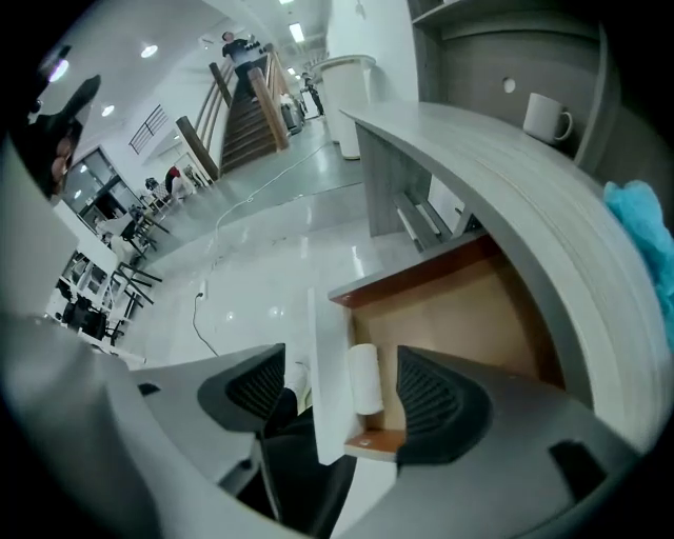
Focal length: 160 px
### Measure how far pixel column 209, row 185 and pixel column 303, row 364 are from each other. Use inches. Roughly is fine.
135

### How far from the camera would you say the small white roll is, in inches? Roughly is fine. Write "can't see it" for anything that's not in the picture.
7

